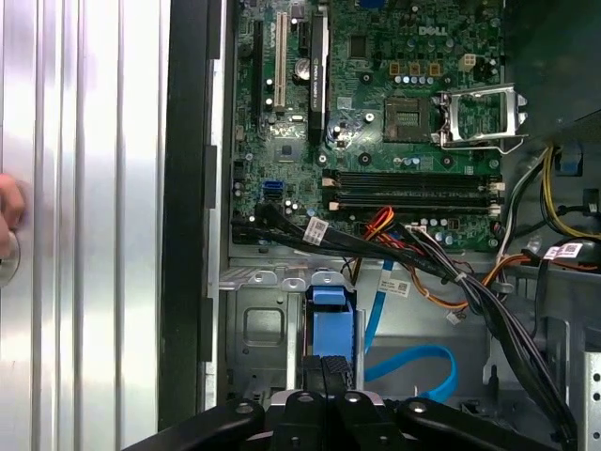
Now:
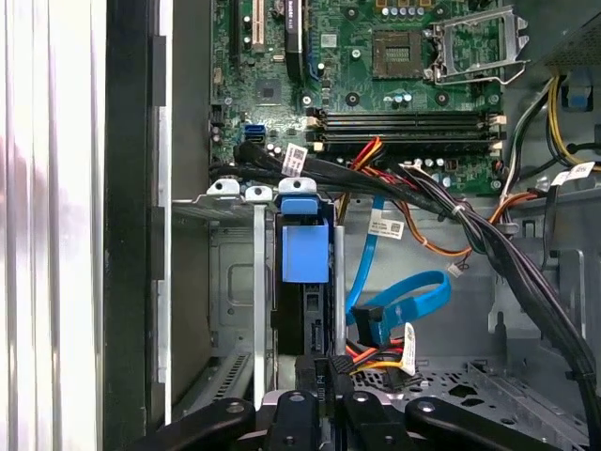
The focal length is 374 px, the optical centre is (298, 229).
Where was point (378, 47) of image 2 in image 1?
[390, 111]
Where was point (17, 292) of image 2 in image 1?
[42, 327]
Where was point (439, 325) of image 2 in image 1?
[437, 367]
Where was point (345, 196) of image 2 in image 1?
[358, 259]
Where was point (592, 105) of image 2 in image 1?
[581, 171]
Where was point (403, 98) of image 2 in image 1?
[412, 161]
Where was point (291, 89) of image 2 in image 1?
[308, 148]
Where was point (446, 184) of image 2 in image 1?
[448, 242]
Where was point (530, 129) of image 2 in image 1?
[525, 192]
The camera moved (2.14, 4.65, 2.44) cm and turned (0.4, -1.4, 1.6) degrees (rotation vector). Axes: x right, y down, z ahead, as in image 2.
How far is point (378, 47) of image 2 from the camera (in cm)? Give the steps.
Match in image 1: (390, 111)
Lens distortion: small
Corrected for the turn = (390, 111) rotated by (-0.4, 1.4, -1.6) degrees = (396, 110)
Disparity in y = 110 - 47 = 63 px
Pixels from centre = 110 - 229 = -119 px
Depth = (focal length * move down - pixels from centre * move ahead) / disparity = (374 * 4.65 - (-119) * 2.44) / 63 = (1739.1 - (-290.36)) / 63 = 2029.46 / 63 = 32.2 cm
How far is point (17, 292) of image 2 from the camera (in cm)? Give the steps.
Match in image 1: (42, 327)
Lens distortion: small
Corrected for the turn = (42, 327) rotated by (-0.4, 1.4, -1.6) degrees = (58, 335)
Disparity in y = 335 - 292 = 43 px
Pixels from centre = 335 - 229 = 106 px
Depth = (focal length * move down - pixels from centre * move ahead) / disparity = (374 * 4.65 - 106 * 2.44) / 43 = (1739.1 - 258.64) / 43 = 1480.46 / 43 = 34.4 cm
